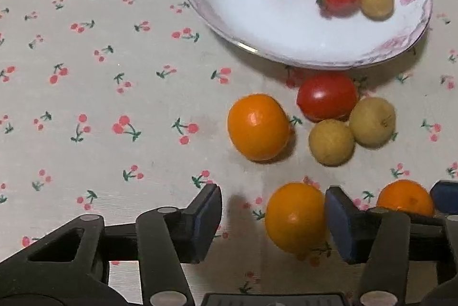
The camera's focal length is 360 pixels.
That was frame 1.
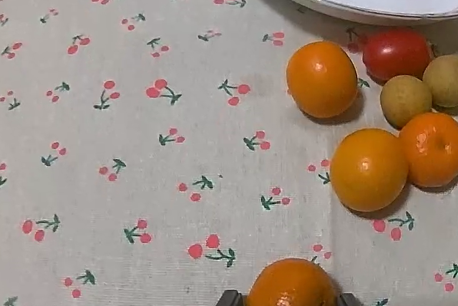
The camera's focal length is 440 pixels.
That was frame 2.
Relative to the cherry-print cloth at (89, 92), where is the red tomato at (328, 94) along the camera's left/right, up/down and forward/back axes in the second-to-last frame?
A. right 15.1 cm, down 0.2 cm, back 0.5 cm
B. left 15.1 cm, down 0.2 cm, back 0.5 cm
A

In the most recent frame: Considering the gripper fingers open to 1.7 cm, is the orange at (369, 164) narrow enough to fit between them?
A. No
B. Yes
A

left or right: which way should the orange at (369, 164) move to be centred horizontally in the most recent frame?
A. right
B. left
B

